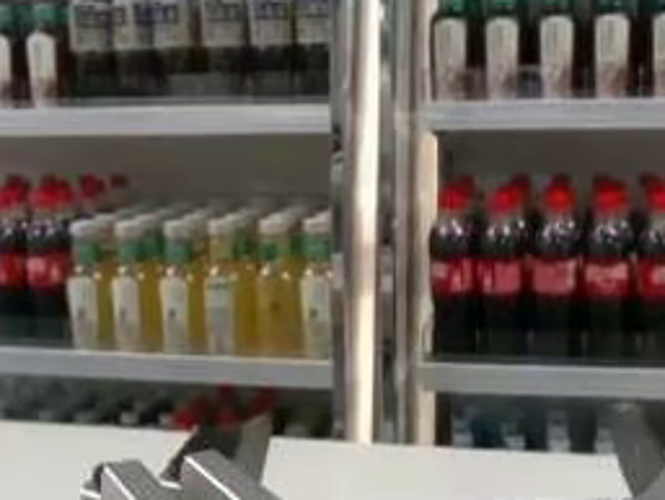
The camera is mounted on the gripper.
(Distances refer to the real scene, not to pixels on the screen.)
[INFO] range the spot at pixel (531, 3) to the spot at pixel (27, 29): 29.9 inches
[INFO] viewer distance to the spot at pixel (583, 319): 44.8 inches
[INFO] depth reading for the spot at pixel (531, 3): 45.6 inches
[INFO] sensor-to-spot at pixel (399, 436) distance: 45.3 inches
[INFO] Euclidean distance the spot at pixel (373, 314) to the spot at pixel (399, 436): 7.1 inches
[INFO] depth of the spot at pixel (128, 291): 50.8 inches
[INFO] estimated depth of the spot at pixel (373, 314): 43.0 inches
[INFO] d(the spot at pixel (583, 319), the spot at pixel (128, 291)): 25.8 inches
